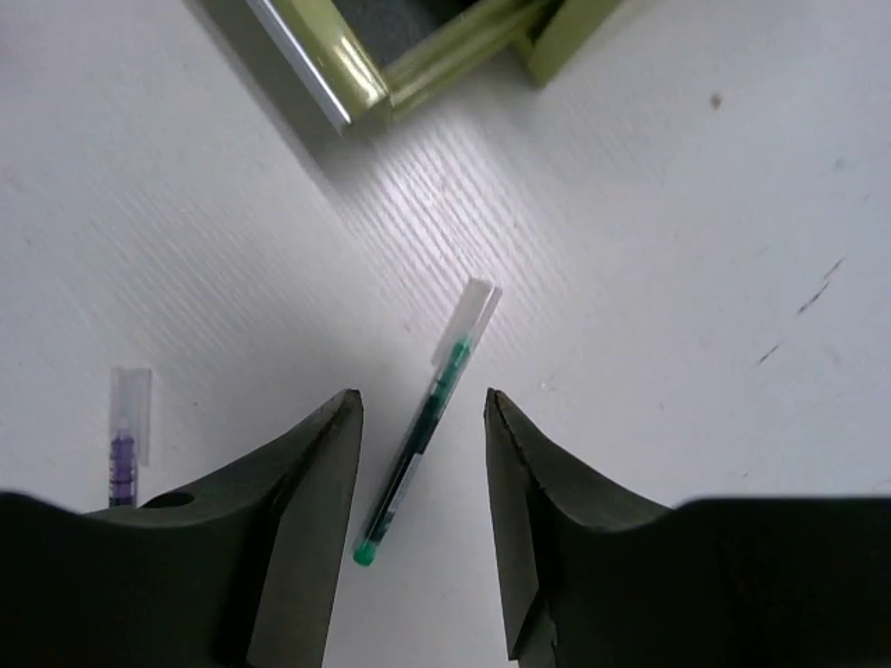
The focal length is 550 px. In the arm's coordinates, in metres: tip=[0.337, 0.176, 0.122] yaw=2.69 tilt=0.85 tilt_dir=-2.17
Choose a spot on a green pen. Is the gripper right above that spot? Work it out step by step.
Green pen: at (419, 446)
Going straight down, the gripper lands at: (396, 367)
Gap right in the image ≈ 0.010 m
Gap up in the image ≈ -0.036 m
Image right, in the arm's axes = (cos(yaw), sin(yaw)) = (cos(2.69), sin(2.69)) = (-0.900, 0.436)
Image up, in the arm's axes = (-sin(yaw), cos(yaw)) = (-0.436, -0.900)
Move = gap right × image right + gap up × image up = 0.010 × (-0.900, 0.436) + (-0.036) × (-0.436, -0.900) = (0.007, 0.037) m
Target = tip + move = (0.337, 0.176) + (0.007, 0.037) = (0.344, 0.213) m
Length of the move = √(0.007² + 0.037²) = 0.038 m
Lined up (within 0.02 m)? 0.038 ≥ 0.02, so no
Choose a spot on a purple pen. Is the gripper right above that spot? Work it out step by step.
Purple pen: at (123, 443)
Going straight down, the gripper lands at: (396, 367)
Gap right in the image ≈ -0.118 m
Gap up in the image ≈ -0.032 m
Image right, in the arm's axes = (cos(yaw), sin(yaw)) = (cos(2.69), sin(2.69)) = (-0.900, 0.436)
Image up, in the arm's axes = (-sin(yaw), cos(yaw)) = (-0.436, -0.900)
Move = gap right × image right + gap up × image up = -0.118 × (-0.900, 0.436) + (-0.032) × (-0.436, -0.900) = (0.120, -0.023) m
Target = tip + move = (0.337, 0.176) + (0.120, -0.023) = (0.457, 0.153) m
Length of the move = √(0.120² + (-0.023)²) = 0.122 m
Lined up (within 0.02 m)? 0.122 ≥ 0.02, so no
